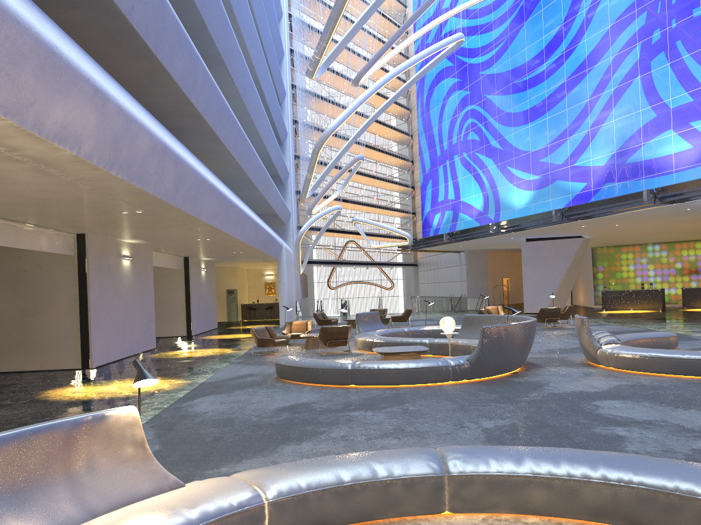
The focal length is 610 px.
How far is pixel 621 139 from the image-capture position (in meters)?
24.0

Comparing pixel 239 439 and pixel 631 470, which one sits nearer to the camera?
pixel 631 470

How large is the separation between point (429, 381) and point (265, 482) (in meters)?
6.58

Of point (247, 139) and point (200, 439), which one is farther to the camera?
point (247, 139)

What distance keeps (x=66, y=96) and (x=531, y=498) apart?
5947 millimetres

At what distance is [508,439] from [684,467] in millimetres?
2688

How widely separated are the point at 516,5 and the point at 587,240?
12630mm

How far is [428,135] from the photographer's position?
40.1 m

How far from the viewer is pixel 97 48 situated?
12.0m

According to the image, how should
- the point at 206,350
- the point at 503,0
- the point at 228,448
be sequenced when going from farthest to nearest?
the point at 503,0 > the point at 206,350 > the point at 228,448

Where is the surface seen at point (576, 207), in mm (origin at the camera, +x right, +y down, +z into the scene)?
(9039, -3030, 24240)

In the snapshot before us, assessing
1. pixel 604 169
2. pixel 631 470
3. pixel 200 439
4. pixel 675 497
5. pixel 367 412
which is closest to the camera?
pixel 675 497

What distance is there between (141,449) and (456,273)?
149ft

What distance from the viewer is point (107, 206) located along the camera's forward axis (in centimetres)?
1114

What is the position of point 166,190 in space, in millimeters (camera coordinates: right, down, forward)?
(-3247, -1636, 10679)

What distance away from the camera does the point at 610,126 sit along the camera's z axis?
24.5 meters

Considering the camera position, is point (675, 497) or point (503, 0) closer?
point (675, 497)

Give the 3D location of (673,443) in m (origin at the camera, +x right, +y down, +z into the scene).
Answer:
(3.35, 1.66, 6.29)

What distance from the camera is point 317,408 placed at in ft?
29.3

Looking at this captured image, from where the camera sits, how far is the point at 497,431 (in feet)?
23.4

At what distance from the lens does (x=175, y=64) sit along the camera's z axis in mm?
11639

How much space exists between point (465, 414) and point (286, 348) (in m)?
11.1

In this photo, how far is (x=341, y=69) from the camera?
5006 cm
